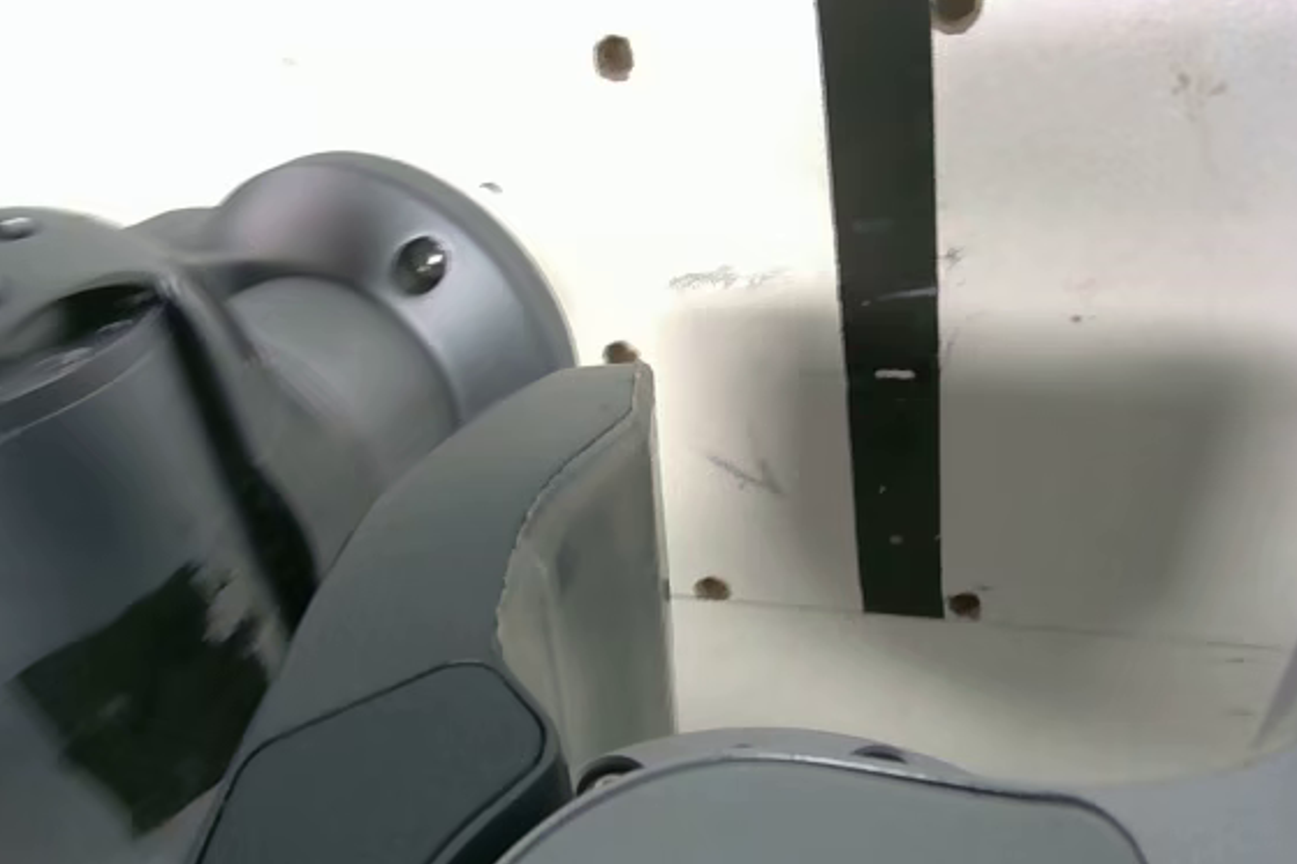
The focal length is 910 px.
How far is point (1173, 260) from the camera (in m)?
0.166
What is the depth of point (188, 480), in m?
0.142
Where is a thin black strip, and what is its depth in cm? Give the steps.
Pixel: (885, 295)
Edge pixels: (840, 285), (937, 282)
Apparent size = √((937 − 840)² + (285 − 282)²) = 97 px
Actual size ≈ 1.9 cm
Depth = focal length × actual size ÷ apparent size = 910 × 1.9 ÷ 97 = 17.8 cm
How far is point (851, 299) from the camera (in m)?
0.189
